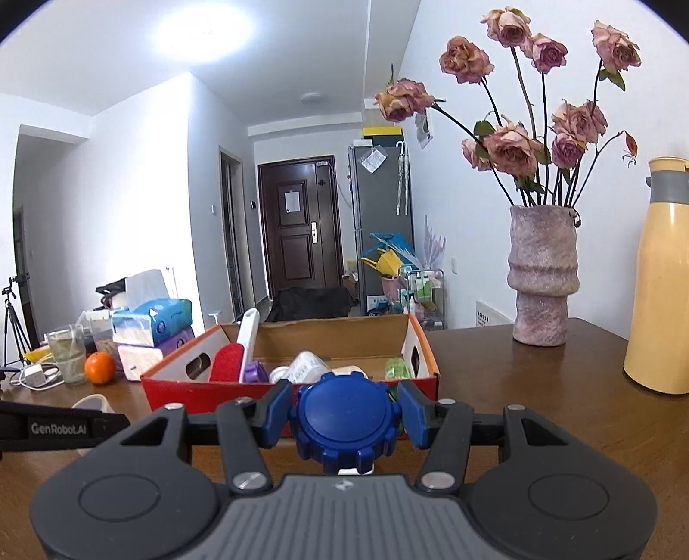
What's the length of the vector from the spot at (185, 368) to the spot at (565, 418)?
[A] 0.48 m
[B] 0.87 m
[A] 0.48 m
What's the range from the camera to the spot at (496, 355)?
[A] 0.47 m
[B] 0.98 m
[A] 0.47 m
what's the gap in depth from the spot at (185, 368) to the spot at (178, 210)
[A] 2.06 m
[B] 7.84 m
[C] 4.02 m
[A] 2.06 m
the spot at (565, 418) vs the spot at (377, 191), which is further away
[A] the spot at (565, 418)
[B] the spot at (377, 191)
[B] the spot at (377, 191)
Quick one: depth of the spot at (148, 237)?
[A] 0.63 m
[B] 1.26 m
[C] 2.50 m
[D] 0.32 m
[C] 2.50 m
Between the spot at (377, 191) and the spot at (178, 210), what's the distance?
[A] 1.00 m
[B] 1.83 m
[B] 1.83 m
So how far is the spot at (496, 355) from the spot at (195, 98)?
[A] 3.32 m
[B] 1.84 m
[A] 3.32 m
